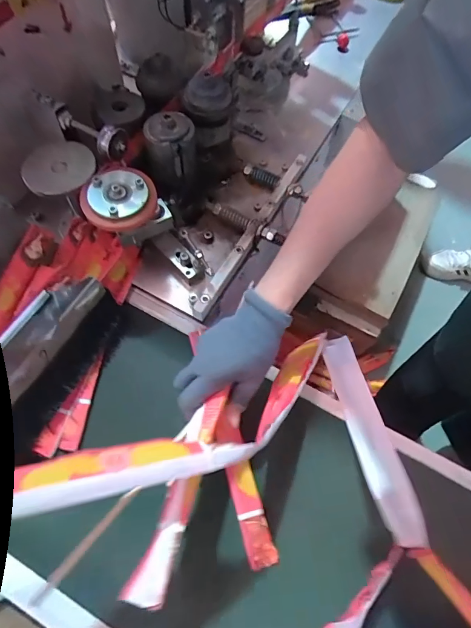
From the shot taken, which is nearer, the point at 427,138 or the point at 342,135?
the point at 427,138

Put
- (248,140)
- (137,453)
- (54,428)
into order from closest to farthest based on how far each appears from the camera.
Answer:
1. (137,453)
2. (54,428)
3. (248,140)

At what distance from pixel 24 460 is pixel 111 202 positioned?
12.25 inches

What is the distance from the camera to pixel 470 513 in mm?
581

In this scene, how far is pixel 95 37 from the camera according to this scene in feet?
1.787

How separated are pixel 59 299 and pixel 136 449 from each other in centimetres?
21.1

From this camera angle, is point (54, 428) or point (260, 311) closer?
point (260, 311)

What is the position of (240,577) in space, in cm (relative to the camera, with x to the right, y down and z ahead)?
(0.5, 27.4, 39.1)

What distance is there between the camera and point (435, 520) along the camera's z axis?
59.1cm

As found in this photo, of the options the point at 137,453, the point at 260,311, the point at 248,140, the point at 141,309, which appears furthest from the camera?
the point at 248,140

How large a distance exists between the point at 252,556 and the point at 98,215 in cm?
40.4

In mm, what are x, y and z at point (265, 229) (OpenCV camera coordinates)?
(42, -119, 529)

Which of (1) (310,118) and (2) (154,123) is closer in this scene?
(2) (154,123)

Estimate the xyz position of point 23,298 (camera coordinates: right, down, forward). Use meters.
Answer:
(-0.255, -0.019, 0.451)

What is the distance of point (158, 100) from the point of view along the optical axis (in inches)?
20.50

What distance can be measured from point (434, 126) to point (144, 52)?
0.714 metres

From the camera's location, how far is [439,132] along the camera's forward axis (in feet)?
0.956

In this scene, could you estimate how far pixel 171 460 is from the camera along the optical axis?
27.8cm

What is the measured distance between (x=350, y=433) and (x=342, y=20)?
2.841 feet

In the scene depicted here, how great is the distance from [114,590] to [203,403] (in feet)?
0.722

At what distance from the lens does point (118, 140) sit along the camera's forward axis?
0.438 meters

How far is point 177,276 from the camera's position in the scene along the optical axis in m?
0.524

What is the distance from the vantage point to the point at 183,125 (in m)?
0.463
